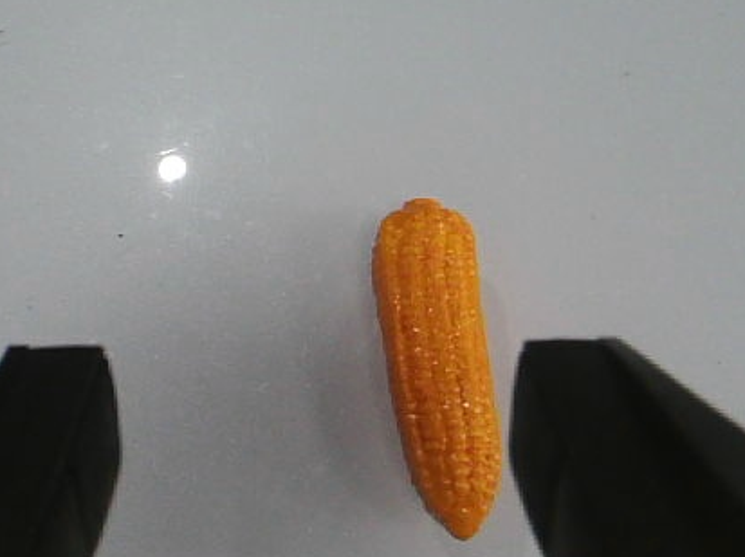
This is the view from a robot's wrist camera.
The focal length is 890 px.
<question>How wide is the corn, for grasping purposes? (in centimeters) Leave out the unit.</question>
<answer>4.2</answer>
<question>How big is the corn along its longest side? (in centimeters) Leave out the unit.</question>
<answer>13.7</answer>
<question>How far does the corn lie from the point of view of this shot? (in centimeters) Leave out the unit.</question>
<answer>37.3</answer>
